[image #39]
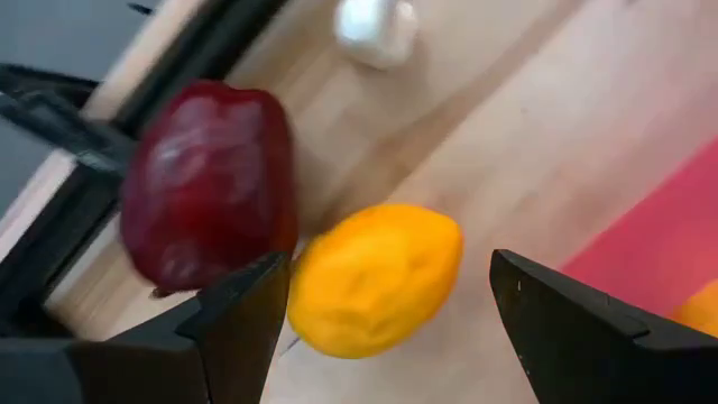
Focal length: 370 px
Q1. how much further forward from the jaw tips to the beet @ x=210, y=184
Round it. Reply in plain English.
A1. Counting only the direction the gripper points, the beet @ x=210, y=184 is ahead of the jaw tips by 2cm.

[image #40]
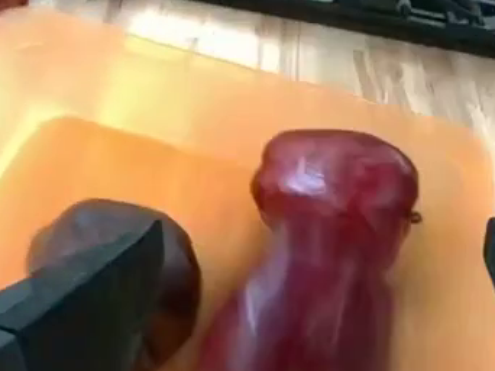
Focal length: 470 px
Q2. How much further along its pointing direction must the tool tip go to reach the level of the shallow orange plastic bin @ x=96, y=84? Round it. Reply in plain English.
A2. Ignoring sideways offset, the shallow orange plastic bin @ x=96, y=84 is ahead of the fingertips along the gripper's axis by 20cm.

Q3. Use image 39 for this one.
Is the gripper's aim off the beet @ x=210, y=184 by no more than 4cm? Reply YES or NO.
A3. NO.

